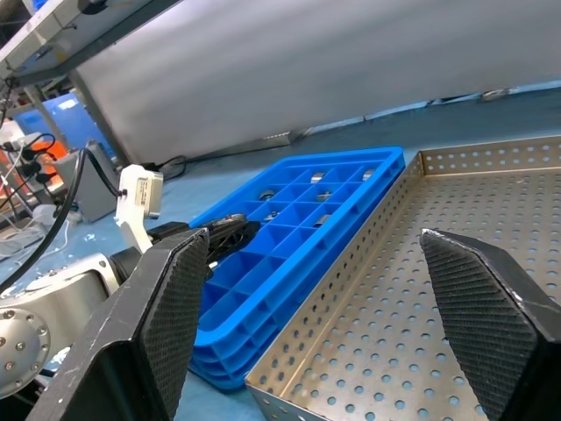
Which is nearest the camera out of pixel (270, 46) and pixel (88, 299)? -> pixel (88, 299)
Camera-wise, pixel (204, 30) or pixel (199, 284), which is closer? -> pixel (199, 284)
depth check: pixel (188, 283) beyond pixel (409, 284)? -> No
